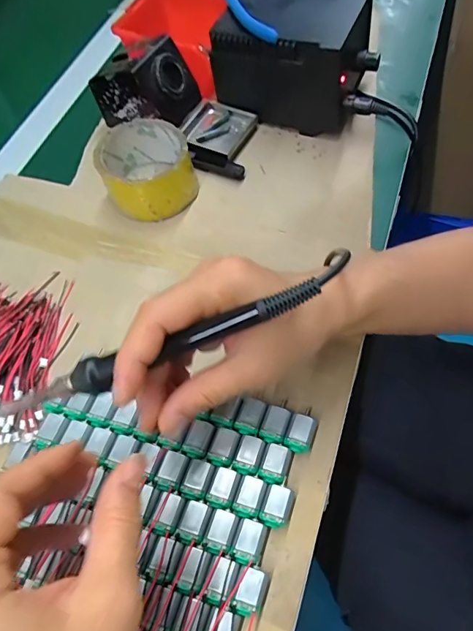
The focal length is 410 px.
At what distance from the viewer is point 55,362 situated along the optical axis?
13.78 inches

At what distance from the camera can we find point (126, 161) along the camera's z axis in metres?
0.449

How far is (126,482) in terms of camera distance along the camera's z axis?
7.80 inches

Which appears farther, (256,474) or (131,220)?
(131,220)

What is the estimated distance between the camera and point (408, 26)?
0.554 m

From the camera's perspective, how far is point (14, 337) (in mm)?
357

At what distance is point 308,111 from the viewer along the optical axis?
448 millimetres

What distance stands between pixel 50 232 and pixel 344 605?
0.470 meters

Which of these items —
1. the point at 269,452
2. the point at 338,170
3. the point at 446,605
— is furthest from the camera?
the point at 338,170

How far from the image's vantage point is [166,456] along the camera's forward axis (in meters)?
0.288

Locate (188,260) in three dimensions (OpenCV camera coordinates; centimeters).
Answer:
(-4.2, -4.8, 39.1)

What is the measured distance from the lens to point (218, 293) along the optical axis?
21.5 cm

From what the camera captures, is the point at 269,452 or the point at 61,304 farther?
the point at 61,304

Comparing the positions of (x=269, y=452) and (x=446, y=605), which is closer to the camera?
(x=269, y=452)

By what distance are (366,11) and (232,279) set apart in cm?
40.0

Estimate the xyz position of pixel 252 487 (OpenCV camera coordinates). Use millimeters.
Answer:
(11, 119, 271)

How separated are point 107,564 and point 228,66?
1.466 feet

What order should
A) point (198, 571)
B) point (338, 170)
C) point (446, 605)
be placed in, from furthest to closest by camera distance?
1. point (338, 170)
2. point (446, 605)
3. point (198, 571)

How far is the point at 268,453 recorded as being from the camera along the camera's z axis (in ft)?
0.923

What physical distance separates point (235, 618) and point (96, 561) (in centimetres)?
11.8

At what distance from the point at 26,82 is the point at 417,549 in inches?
46.16

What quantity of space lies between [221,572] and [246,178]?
1.192 feet

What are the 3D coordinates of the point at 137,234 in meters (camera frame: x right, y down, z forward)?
(-0.093, -0.075, 0.416)
